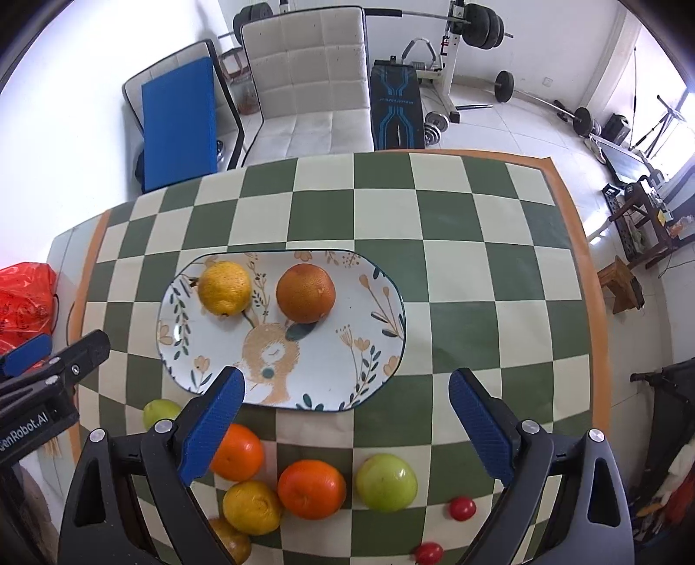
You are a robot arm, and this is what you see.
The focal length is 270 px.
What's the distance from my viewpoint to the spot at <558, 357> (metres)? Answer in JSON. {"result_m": 0.240}
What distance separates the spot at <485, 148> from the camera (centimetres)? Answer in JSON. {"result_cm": 124.0}
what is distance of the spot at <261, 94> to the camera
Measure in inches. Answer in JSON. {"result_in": 27.8}
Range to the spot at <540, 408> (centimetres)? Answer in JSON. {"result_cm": 22.6}
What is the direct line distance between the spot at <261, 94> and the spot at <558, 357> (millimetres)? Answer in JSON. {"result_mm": 1057}
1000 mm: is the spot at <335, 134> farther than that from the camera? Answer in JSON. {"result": false}
